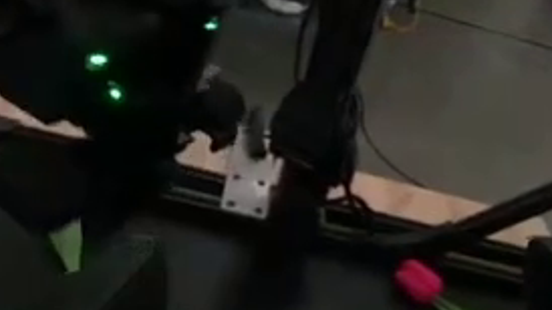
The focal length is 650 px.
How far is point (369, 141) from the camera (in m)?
2.85
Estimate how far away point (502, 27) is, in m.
4.96
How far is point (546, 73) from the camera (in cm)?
428.5
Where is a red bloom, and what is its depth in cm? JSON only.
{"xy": [418, 278], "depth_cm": 66.5}
